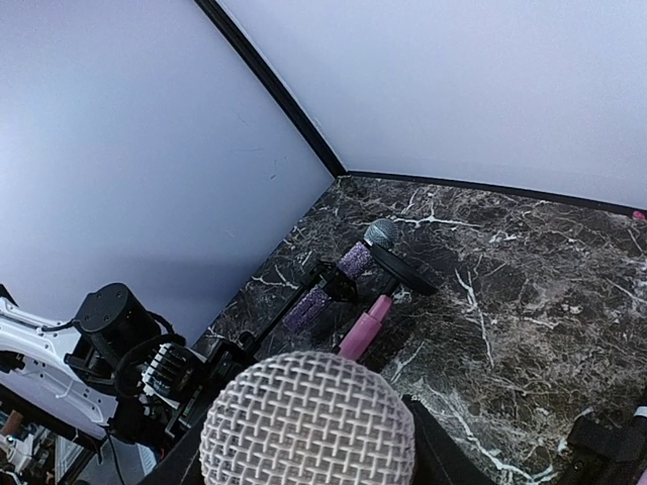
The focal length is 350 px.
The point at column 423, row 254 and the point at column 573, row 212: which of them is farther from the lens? The point at column 423, row 254 is farther.
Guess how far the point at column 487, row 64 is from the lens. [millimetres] 394 millimeters.
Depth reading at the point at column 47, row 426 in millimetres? Roughly 605 millimeters from the viewpoint.
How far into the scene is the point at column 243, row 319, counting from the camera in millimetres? It's about 720 millimeters away.
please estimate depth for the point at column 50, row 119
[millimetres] Roughly 537 millimeters from the viewpoint.
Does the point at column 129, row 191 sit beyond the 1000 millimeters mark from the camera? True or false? False
